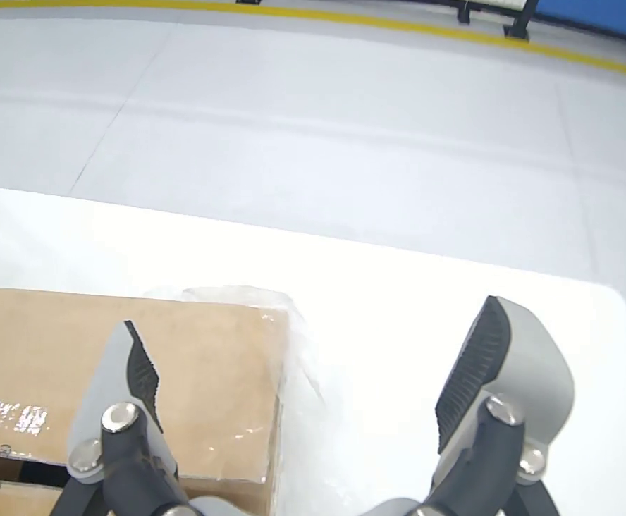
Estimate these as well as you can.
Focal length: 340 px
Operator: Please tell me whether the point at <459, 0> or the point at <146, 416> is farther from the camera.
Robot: the point at <459, 0>
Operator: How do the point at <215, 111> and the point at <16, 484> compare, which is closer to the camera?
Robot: the point at <16, 484>
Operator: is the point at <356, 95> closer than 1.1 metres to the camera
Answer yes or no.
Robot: no
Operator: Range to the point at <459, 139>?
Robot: 1.45 metres
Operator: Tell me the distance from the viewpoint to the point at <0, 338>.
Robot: 0.23 metres
